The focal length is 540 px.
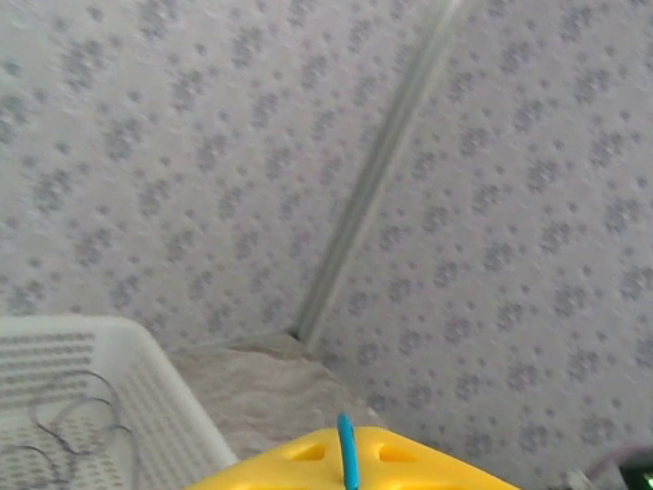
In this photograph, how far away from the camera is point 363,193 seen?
89.8 cm

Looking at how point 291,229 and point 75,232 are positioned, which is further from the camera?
point 291,229

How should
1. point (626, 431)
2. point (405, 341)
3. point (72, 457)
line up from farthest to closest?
point (405, 341) → point (626, 431) → point (72, 457)

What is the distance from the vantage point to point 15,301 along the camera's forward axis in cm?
57.8

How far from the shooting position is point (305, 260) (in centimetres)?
91.5

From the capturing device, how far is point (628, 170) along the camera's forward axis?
2.197 feet

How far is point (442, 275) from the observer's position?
2.735ft

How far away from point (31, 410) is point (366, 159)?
584 mm

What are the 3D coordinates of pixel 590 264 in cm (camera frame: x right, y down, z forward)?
(34.7, 2.5, 70.0)

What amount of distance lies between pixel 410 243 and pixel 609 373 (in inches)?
13.38

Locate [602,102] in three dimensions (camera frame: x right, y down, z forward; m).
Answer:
(0.357, -0.184, 0.689)

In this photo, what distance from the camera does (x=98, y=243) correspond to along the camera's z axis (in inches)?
24.23

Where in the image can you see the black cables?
(32, 456)

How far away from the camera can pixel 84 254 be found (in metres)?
0.610

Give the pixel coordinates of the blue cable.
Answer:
(345,456)

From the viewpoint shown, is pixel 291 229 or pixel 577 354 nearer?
pixel 577 354

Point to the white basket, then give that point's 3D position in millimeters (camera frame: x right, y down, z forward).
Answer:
[184,400], at (-139, 153, 530)

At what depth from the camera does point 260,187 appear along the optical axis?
751 millimetres

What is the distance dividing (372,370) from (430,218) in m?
0.277

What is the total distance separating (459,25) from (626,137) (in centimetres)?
29.8
